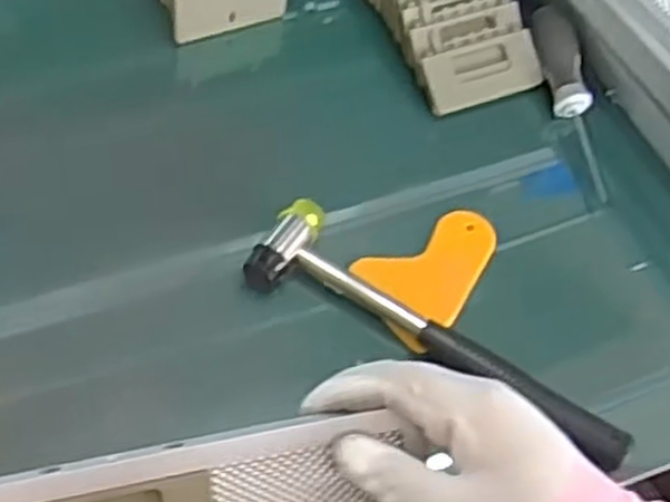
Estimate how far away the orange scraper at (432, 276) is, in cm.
54.1
